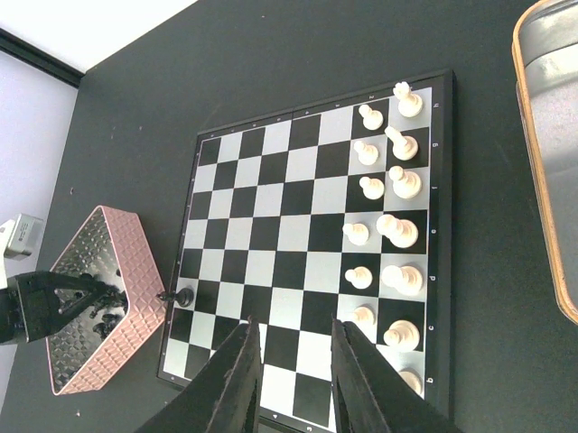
Depth of the spot at (436,126) from the viewer? Round it. Reply in plain English.
The spot at (436,126) has a depth from the camera of 25 cm.
Find the depth of the spot at (449,113). Round it. Reply in plain English.
Relative to the camera, the spot at (449,113) sits at a depth of 25 cm.
Is distance camera to the spot at (237,194) smaller than 80 cm? (yes/no)
Yes.
I need to know which of the spot at (148,370) and the spot at (202,87) is farther from the camera. Reply in plain English.
Out of the spot at (148,370) and the spot at (202,87), the one further from the camera is the spot at (202,87).
Work out how far the spot at (32,386) is from the camera's viewpoint. Round it. Reply in plain English.
From where the picture was taken, the spot at (32,386) is about 55 cm away.
what is distance between the spot at (32,386) and the spot at (237,194)
Round it. Reply in plain English.
Between the spot at (32,386) and the spot at (237,194), the distance is 49 cm.
What is the direct line distance between the spot at (202,87) and the spot at (148,370)? Round it. Reply in plain English.
The 3D distance between the spot at (202,87) and the spot at (148,370) comes to 36 cm.
Need depth of the spot at (520,194) from the camera. Round it. Reply in plain English.
The spot at (520,194) appears at a camera distance of 23 cm.
